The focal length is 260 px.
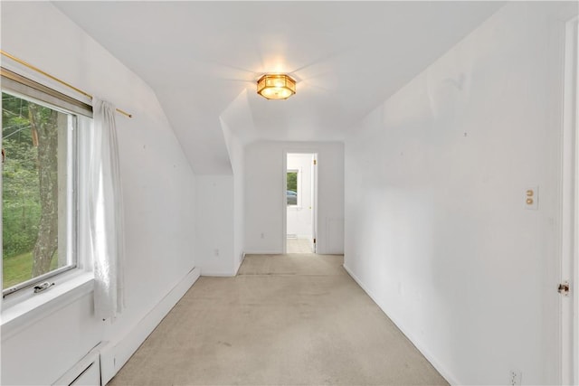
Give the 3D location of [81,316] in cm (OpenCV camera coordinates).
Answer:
(-129, 77, 162)

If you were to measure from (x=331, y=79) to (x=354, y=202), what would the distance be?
2054 millimetres

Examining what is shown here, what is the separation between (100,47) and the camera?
172 centimetres

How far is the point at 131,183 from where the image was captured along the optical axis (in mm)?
2129

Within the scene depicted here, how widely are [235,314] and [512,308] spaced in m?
2.30

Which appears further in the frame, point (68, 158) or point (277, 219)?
point (277, 219)

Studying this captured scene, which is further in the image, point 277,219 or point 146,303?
point 277,219

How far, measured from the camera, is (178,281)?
318 cm

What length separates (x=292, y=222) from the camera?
23.5ft

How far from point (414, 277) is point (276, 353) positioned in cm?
130

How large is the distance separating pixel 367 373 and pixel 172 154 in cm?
284

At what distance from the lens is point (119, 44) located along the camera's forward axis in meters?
1.69

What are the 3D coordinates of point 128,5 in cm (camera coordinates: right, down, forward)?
(-82, -95, 132)

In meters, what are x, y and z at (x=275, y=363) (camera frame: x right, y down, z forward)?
(-0.10, 1.28, 1.95)

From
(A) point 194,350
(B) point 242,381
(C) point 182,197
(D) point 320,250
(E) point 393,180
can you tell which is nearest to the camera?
(B) point 242,381

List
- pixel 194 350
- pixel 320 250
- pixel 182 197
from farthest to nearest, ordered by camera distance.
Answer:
pixel 320 250 > pixel 182 197 > pixel 194 350

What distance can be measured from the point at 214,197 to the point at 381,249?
2.47m

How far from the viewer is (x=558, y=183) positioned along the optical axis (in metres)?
1.08

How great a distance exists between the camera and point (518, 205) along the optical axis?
4.15 ft

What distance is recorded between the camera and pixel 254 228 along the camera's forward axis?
533 centimetres

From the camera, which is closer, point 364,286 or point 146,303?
point 146,303

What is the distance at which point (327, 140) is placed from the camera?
5.08 meters

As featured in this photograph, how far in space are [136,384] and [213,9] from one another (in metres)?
2.37
